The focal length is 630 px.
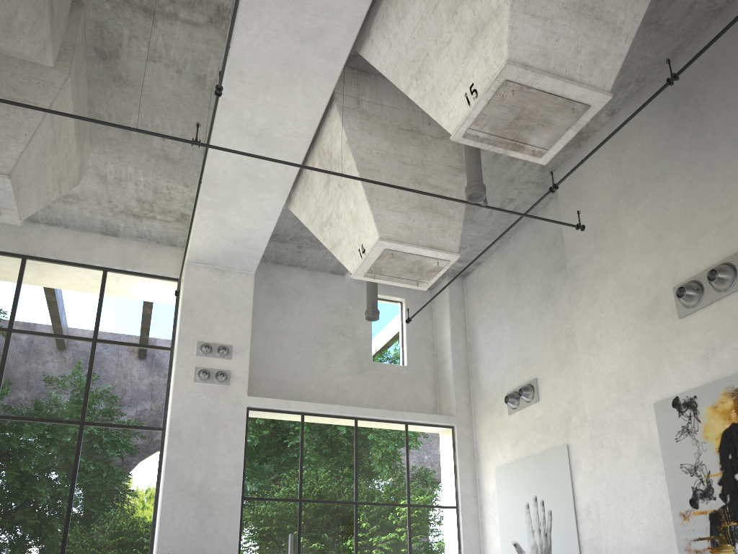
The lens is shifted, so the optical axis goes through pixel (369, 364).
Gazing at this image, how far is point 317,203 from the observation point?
9937 mm

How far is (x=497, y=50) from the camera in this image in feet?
19.1

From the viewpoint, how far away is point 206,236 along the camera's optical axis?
1194 centimetres

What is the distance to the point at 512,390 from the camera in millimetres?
12670

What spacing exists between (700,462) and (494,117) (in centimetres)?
483

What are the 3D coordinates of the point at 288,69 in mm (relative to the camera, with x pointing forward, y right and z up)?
(8166, -1037, 3809)

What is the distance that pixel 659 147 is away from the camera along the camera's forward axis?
356 inches

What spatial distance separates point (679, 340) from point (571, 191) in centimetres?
373

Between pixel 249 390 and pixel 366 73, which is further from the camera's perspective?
pixel 249 390

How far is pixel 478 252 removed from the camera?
46.0 ft

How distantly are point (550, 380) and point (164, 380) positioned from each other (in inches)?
961

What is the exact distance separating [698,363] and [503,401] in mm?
5239

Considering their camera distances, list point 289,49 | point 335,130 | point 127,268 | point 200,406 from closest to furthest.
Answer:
point 289,49 < point 335,130 < point 200,406 < point 127,268

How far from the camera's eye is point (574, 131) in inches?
258

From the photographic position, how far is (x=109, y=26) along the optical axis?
842 centimetres

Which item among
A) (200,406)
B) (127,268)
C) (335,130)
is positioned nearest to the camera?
(335,130)

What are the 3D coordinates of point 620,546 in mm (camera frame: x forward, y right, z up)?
(8853, 3523, -2533)

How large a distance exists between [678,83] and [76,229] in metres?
11.2

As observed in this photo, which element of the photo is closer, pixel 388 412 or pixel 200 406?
pixel 200 406

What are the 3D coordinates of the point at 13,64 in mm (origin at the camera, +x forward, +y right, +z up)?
(7484, -4205, 3550)

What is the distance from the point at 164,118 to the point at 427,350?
7.75m

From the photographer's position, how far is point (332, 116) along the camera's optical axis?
892 centimetres

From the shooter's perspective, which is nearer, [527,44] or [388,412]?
[527,44]
